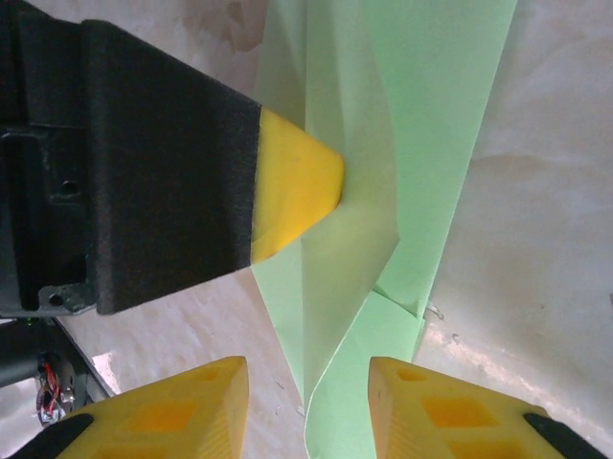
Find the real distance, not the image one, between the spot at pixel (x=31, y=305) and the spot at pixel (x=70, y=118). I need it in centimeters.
4.3 centimeters
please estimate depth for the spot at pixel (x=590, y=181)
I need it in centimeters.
9.0 centimeters
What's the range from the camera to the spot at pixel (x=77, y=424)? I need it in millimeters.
61 millimeters
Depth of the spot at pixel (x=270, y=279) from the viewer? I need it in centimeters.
16.7 centimeters
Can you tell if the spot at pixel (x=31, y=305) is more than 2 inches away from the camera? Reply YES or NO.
YES
